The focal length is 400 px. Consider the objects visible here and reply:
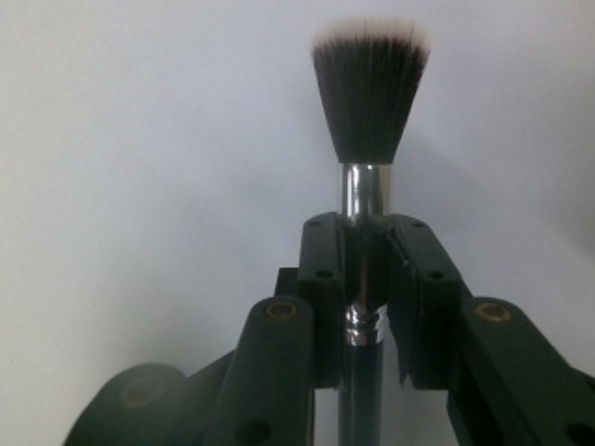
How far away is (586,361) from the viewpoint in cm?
12.4

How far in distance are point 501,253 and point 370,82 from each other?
0.087 metres

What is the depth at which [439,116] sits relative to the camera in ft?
0.438

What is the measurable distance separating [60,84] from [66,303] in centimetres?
9.0

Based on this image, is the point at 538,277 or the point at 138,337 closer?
the point at 538,277

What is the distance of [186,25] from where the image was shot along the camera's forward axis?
0.156 meters

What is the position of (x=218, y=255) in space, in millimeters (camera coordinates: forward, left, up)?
(155, 30, -12)

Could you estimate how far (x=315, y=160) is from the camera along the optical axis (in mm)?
145

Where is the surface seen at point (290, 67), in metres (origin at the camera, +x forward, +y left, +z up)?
(0.146, 0.002, 0.056)

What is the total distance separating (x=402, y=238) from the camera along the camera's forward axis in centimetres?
8.5

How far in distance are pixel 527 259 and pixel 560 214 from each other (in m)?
0.018

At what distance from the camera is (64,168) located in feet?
0.564

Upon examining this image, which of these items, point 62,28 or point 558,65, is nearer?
point 558,65

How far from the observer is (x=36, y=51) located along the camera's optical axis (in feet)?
0.569

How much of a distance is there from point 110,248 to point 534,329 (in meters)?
0.155

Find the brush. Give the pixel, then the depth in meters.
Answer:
[367, 103], 0.074 meters

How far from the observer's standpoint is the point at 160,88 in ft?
0.523

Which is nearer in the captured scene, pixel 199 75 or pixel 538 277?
pixel 538 277
